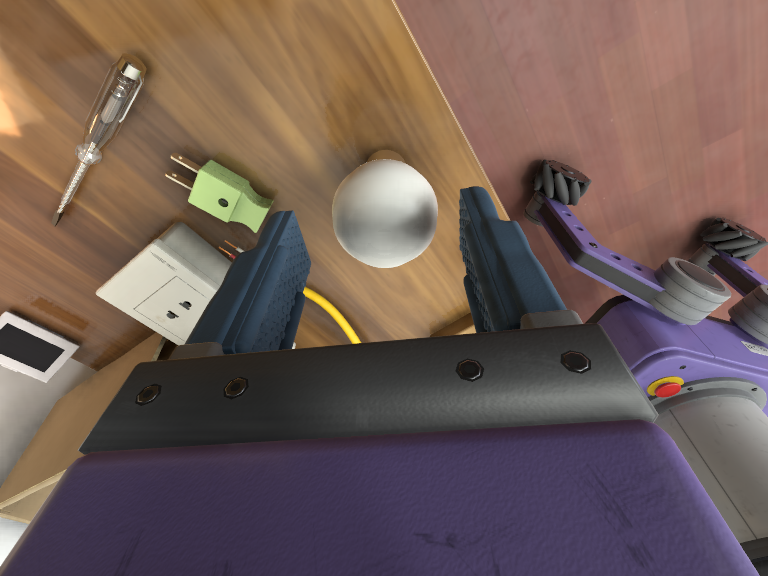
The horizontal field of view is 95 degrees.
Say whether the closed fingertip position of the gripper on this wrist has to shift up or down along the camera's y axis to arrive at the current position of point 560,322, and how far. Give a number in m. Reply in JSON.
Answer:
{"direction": "down", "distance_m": 0.033}

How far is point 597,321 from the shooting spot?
0.600 m

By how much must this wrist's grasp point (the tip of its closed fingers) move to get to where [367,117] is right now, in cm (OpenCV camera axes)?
(-0.7, -6.8, 4.2)

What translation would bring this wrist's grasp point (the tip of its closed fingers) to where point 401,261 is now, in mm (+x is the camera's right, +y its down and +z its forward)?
(10, 14, 7)

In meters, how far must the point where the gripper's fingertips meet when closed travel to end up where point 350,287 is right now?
0.125

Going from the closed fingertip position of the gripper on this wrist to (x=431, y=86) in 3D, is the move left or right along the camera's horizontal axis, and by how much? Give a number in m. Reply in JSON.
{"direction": "right", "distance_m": 0.027}

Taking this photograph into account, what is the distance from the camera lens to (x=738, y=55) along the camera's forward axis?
0.588m

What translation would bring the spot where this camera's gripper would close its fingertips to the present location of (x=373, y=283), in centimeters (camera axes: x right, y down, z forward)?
(-0.6, 2.2, 11.7)

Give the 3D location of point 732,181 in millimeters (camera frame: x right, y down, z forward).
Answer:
(723, -221, 727)

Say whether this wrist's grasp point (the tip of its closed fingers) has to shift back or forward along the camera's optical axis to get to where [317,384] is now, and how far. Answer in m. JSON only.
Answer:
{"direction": "back", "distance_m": 0.088}

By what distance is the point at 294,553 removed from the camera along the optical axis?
44 millimetres

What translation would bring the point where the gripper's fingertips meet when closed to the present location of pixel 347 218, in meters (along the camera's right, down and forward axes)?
(-0.013, -0.003, -0.005)

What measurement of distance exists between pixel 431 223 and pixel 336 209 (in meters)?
0.042

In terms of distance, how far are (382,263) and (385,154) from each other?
7.2 centimetres

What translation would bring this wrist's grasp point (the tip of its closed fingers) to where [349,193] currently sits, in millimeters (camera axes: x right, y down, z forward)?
(-13, -14, -5)

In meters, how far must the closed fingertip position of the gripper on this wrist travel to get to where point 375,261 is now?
0.015

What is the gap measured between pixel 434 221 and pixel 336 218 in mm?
43

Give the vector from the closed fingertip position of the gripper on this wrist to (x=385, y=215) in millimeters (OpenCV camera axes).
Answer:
(2, -4, -10)

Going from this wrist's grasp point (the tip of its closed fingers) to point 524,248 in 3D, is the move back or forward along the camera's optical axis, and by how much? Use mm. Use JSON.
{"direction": "back", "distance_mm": 49}

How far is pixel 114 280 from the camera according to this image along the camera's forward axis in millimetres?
223
